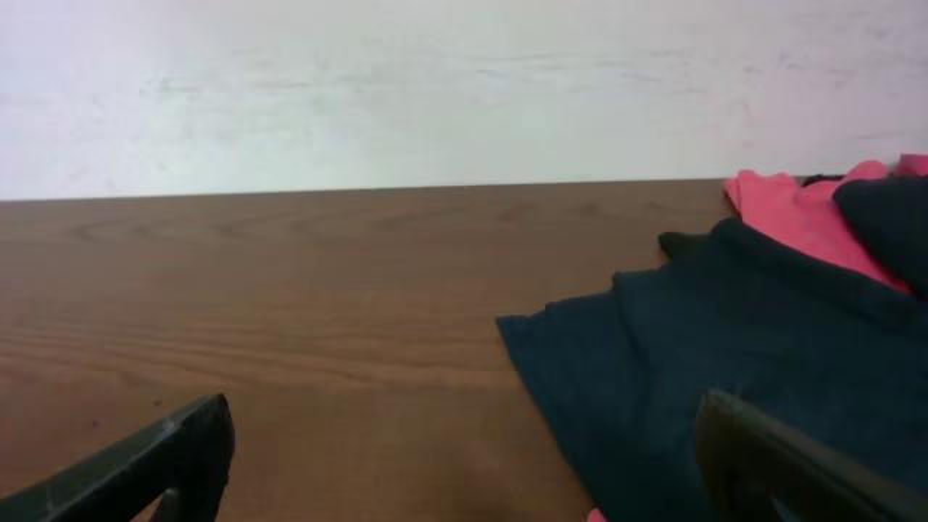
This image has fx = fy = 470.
Fingertips: closer than 10 cm to the navy garment at pixel (751, 321)?
(A) Yes (B) No
(B) No
